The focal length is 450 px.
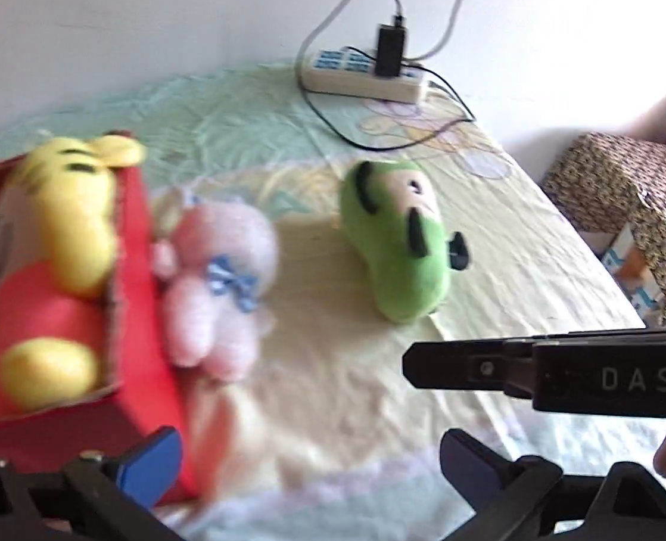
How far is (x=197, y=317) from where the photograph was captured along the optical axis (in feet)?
0.828

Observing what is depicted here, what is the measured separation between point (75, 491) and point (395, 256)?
0.812 feet

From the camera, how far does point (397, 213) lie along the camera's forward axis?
0.303 m

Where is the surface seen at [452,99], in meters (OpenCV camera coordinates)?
(0.170, -0.248, 0.591)

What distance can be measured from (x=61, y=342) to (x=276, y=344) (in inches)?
6.95

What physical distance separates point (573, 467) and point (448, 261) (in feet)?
0.569

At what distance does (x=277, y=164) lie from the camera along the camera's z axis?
0.452 m

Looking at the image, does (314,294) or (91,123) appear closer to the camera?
(314,294)

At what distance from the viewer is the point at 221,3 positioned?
0.554m

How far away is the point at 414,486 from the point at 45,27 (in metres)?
0.706

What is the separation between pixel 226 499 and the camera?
0.224 m

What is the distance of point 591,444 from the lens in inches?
10.07

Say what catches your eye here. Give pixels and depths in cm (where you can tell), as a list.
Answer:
- red box (148, 406)
- blue bow (213, 281): 27.0 cm
- green plush (401, 239): 29.4 cm
- yellow tiger plush (64, 239): 16.3 cm
- patterned box (654, 210): 71.0 cm

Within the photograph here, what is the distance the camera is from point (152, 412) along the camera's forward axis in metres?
0.175

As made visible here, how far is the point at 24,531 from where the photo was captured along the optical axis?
5.0 centimetres

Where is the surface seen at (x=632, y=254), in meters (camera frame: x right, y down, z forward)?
(0.742, -0.064, 0.923)

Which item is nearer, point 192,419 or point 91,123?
point 192,419

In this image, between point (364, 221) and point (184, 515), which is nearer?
point (184, 515)
